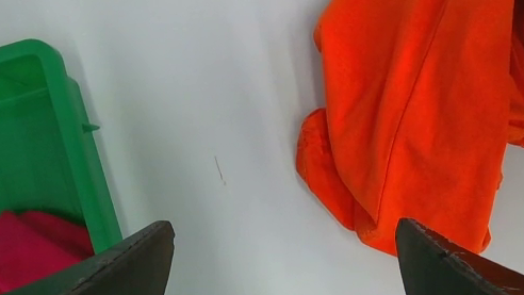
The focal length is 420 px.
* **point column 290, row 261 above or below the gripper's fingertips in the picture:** below
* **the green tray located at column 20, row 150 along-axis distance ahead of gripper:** 16 centimetres
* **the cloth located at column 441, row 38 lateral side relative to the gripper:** right
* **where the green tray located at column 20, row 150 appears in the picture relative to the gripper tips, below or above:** above
